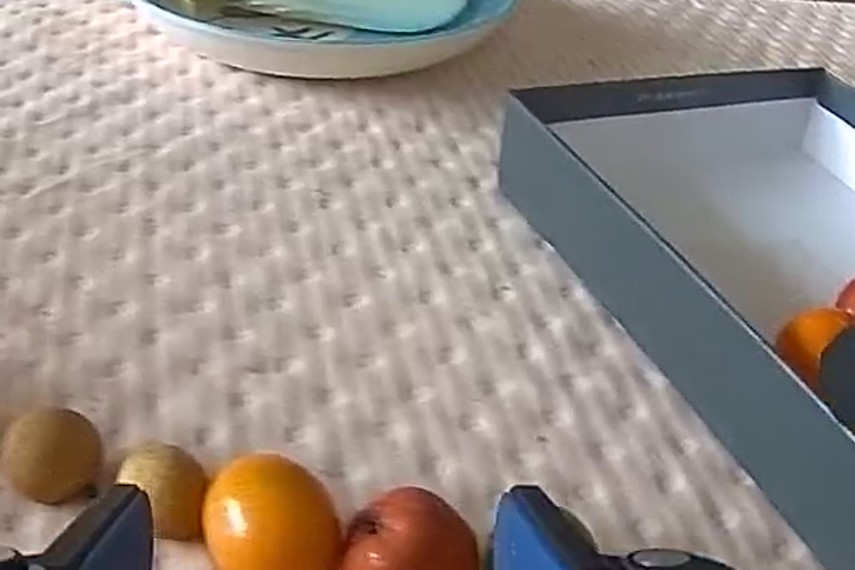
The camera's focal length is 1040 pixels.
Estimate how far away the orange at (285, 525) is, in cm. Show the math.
Real span ~ 3.2 cm
Edge pixels: (203, 525), (339, 525)
Span in the image = 339 - 203 = 136 px
Distance = focal length * real span / span in the image = 1040 * 3.2 / 136 = 24.5 cm
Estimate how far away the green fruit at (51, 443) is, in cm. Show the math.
Real span ~ 2.4 cm
Edge pixels: (51, 409), (51, 504)
Span in the image = 504 - 409 = 95 px
Distance = focal length * real span / span in the image = 1040 * 2.4 / 95 = 26.3 cm
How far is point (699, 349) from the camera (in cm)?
29.0
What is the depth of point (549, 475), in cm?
27.7
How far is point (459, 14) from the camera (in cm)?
50.6
